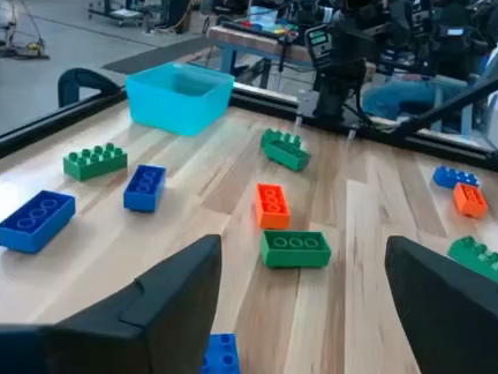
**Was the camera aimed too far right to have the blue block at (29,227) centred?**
Yes.

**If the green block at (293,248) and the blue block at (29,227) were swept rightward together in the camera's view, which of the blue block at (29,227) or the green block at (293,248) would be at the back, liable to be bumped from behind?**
The blue block.

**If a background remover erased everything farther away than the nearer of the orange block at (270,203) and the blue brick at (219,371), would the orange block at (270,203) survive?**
No.

